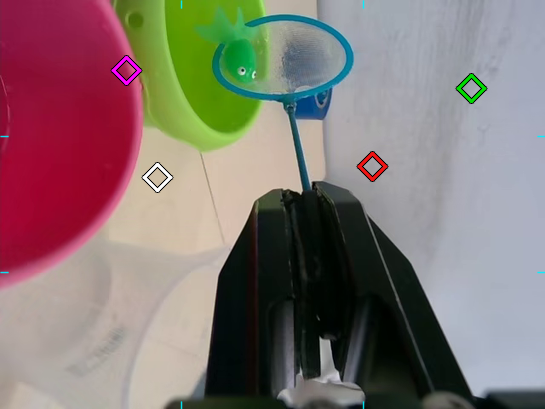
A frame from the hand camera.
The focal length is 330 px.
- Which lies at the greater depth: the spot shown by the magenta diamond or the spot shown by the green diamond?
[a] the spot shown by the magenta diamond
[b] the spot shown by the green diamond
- b
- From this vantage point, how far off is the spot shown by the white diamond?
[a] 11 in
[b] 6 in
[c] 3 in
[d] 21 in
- a
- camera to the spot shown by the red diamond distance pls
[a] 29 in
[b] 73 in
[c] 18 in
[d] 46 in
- a
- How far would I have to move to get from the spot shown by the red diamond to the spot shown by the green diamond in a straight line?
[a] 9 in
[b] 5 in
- a
